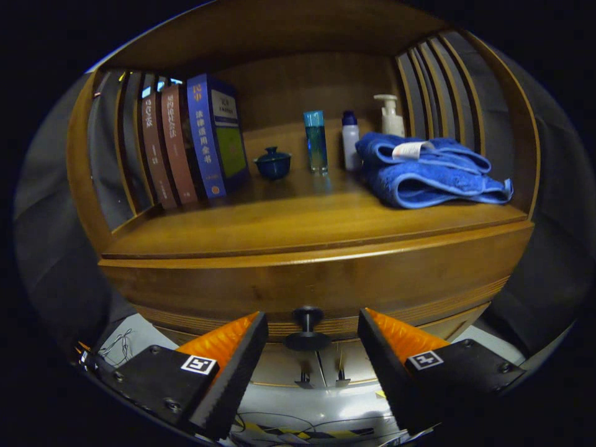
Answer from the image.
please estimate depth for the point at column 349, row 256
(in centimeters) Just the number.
12.9
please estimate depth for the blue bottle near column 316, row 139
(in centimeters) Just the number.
34.6
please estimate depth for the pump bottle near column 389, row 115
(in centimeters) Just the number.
31.2
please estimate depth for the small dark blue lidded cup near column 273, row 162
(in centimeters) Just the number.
36.3
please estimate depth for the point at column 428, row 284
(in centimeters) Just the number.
13.7
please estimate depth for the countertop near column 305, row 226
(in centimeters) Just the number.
17.1
